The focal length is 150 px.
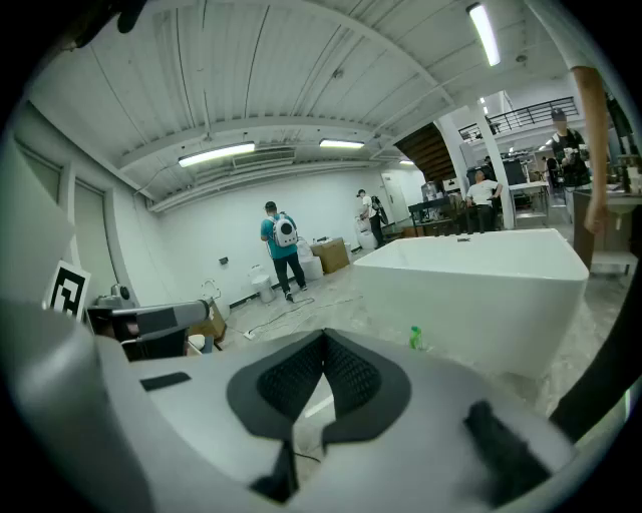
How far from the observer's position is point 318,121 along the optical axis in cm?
222.9

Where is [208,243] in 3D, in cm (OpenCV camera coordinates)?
(-254.2, -24.7, 285.1)

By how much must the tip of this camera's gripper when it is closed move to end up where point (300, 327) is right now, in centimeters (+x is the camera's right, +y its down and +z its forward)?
(-26.6, 78.4, 154.5)

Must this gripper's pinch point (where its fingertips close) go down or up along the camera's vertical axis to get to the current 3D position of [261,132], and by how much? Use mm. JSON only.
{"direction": "up", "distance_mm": 2233}

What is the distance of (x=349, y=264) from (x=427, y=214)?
2.745 meters

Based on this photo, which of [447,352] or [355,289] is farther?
[355,289]

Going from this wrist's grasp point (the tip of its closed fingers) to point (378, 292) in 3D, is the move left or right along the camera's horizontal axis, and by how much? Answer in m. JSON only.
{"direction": "right", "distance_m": 0.450}

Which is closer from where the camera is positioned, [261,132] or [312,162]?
[261,132]

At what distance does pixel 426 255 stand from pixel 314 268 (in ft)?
7.498

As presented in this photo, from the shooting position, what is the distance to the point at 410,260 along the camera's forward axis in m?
1.471

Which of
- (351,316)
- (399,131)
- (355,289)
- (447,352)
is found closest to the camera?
(447,352)

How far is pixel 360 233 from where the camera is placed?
4.487 metres

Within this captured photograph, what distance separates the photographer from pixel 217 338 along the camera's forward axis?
68.16 inches

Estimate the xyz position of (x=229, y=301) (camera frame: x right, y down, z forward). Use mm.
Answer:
(-2107, 1023, 2977)

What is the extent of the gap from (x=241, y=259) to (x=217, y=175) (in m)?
1.879

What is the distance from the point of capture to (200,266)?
2749 millimetres

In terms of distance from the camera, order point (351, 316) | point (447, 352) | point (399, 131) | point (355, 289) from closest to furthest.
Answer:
point (447, 352) < point (351, 316) < point (355, 289) < point (399, 131)

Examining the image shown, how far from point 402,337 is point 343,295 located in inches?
44.46

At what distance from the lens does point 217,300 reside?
2.515 m

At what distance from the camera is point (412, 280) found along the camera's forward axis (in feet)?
2.759

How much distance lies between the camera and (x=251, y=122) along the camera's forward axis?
67.87 inches

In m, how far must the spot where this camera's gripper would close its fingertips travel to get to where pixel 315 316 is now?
1.845

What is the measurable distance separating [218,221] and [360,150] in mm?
4346

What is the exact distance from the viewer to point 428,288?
2.485 ft

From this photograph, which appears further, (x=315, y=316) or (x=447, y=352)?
(x=315, y=316)

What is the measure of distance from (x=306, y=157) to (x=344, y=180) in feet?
4.796

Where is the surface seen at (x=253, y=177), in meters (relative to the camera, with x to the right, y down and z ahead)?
(-1.573, -1.727, 2.982)
